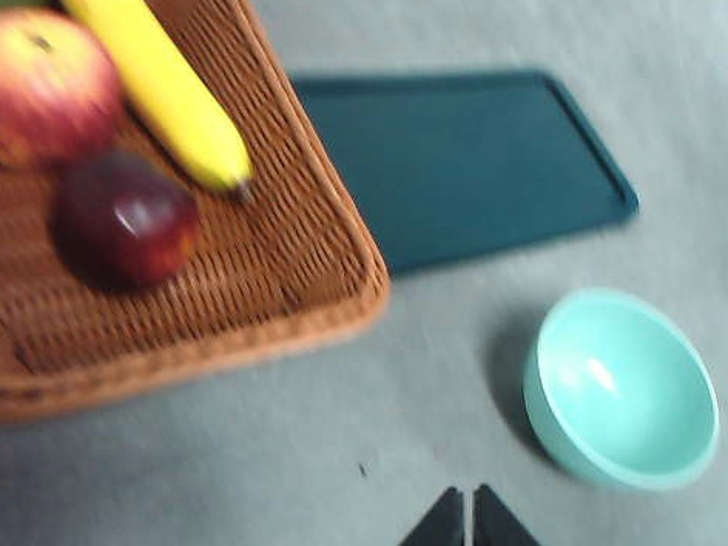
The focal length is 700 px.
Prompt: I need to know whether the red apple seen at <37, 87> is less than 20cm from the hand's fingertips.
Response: No

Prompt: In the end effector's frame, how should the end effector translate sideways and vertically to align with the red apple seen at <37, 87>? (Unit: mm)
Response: You'd move 191mm left and 67mm up.

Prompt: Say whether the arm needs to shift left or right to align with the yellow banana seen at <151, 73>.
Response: Left!

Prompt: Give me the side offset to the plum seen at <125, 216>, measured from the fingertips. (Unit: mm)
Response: Maybe 149mm left.

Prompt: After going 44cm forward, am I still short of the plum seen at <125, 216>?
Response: No

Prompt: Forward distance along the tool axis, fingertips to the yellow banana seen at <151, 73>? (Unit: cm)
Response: Still 28.6cm.

